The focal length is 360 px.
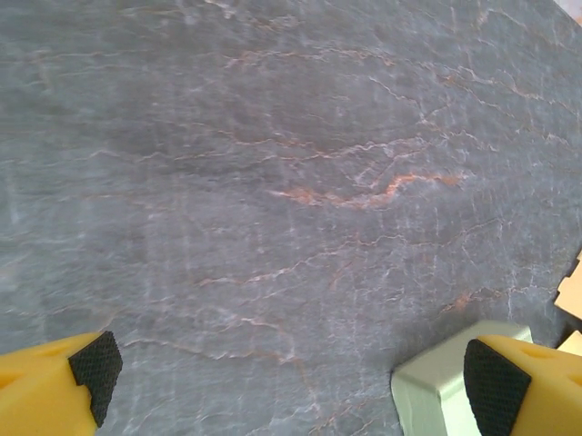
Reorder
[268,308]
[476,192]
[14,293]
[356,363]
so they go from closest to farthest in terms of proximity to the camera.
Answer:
[14,293], [268,308], [356,363], [476,192]

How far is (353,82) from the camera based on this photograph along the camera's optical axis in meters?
0.258

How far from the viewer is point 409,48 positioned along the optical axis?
28.5cm

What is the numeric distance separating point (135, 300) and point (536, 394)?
174mm

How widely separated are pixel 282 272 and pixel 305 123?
100 millimetres

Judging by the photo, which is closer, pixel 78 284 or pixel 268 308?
pixel 78 284

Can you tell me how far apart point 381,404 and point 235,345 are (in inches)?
4.69

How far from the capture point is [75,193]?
178 mm

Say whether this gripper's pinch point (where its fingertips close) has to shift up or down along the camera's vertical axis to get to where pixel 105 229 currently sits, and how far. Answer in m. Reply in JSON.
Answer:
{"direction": "up", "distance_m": 0.029}

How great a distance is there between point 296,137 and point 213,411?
0.566ft

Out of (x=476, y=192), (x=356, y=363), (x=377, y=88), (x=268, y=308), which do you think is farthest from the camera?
(x=476, y=192)

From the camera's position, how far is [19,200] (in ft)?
0.552

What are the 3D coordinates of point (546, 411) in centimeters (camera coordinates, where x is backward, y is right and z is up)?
(-6.5, 4.8, -3.5)

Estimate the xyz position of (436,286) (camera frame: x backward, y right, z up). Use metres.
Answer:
(-0.279, 0.117, -0.053)

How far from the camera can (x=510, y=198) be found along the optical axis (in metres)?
0.327

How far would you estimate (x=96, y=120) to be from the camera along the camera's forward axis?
185mm

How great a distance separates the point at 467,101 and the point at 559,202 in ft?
0.510

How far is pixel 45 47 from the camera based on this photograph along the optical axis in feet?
0.581

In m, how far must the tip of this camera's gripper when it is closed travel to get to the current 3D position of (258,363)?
0.131

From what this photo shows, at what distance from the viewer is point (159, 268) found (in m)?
0.193

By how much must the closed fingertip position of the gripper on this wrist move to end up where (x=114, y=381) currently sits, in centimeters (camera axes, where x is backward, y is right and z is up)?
(0.1, -4.6, -0.8)

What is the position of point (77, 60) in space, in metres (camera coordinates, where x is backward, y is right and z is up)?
(-0.183, -0.108, 0.082)

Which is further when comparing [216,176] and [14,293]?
[216,176]

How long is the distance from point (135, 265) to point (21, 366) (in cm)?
12.0

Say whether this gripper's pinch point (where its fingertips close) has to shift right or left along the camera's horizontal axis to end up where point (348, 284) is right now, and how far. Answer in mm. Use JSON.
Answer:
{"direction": "right", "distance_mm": 41}

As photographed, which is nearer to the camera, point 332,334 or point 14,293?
point 14,293

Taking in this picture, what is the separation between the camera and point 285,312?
22.3cm
